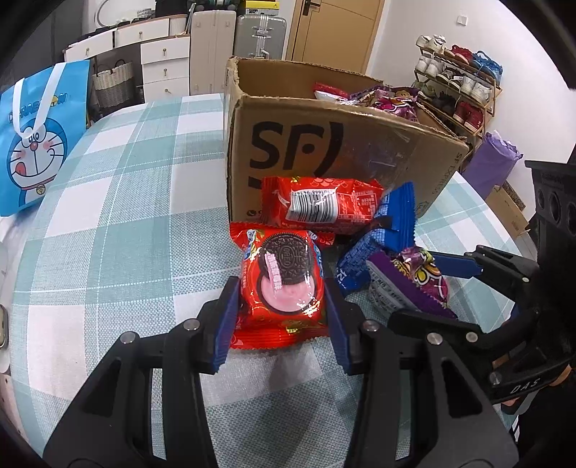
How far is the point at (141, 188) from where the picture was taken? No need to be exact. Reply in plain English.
About 19 cm.
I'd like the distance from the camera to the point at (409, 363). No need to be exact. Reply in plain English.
Looks like 6 cm.
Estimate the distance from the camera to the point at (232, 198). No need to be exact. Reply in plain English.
Close to 14 cm.
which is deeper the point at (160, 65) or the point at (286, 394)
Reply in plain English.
The point at (160, 65), it's more distant.
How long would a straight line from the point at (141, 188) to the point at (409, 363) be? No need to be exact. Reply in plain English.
Just about 24 cm.
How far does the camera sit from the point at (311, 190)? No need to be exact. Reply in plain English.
Looks like 12 cm.
